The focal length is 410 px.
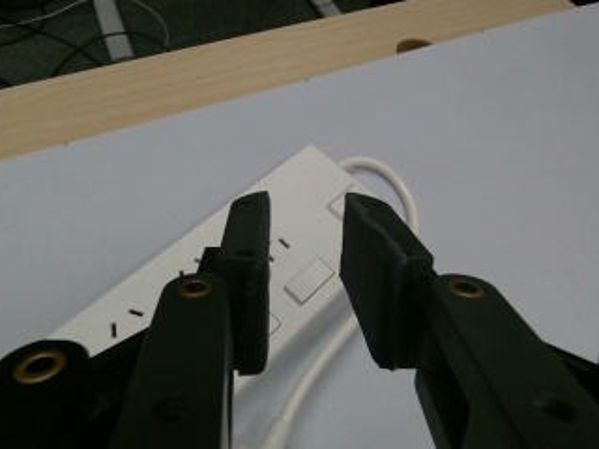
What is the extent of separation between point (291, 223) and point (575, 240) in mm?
210

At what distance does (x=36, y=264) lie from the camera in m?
0.24

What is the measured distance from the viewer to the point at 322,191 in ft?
0.86

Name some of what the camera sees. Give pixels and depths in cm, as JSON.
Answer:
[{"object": "strip", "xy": [304, 178], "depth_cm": 26.6}]

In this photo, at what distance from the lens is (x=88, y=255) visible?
24.6 centimetres

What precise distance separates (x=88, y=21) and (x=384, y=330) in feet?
6.00

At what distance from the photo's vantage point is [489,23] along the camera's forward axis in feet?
1.52

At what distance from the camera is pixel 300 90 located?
0.34 m

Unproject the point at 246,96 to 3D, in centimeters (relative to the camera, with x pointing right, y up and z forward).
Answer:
(-4.4, 10.5, 33.2)

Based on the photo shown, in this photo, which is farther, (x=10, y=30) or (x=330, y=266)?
(x=10, y=30)

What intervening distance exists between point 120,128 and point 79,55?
137.4 centimetres

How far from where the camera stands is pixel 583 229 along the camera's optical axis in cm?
30.6

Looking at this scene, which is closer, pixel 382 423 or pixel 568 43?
pixel 382 423

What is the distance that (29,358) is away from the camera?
0.06 meters

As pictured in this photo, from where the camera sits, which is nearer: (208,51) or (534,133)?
(534,133)

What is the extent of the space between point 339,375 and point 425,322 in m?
0.17

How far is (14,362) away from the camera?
5.9cm

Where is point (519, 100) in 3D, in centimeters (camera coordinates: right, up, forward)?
(19.5, 11.1, 37.0)
